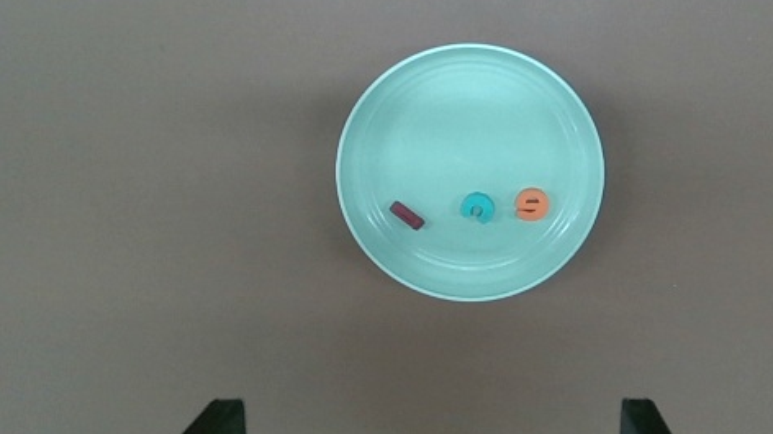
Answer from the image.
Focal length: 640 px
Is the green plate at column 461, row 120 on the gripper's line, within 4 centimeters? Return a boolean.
false
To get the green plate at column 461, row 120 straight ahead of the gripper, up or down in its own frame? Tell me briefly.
Move up.
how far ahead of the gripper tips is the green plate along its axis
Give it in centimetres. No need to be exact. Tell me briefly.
32 centimeters ahead.
